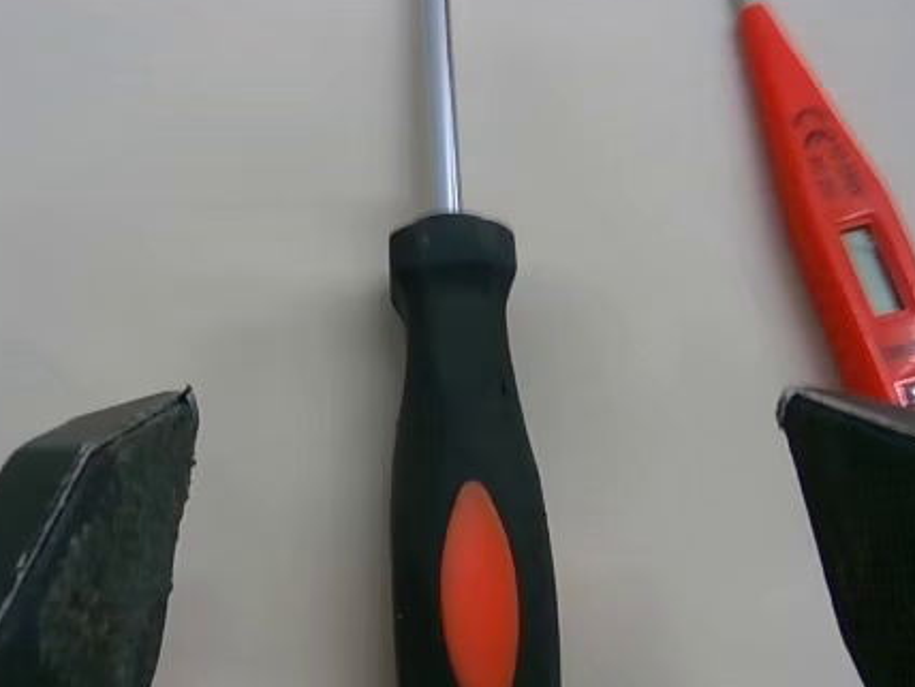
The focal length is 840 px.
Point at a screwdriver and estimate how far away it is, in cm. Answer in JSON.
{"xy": [877, 307], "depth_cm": 15.9}
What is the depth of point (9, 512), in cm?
6.4
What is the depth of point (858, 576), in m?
0.082
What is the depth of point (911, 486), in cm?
7.3
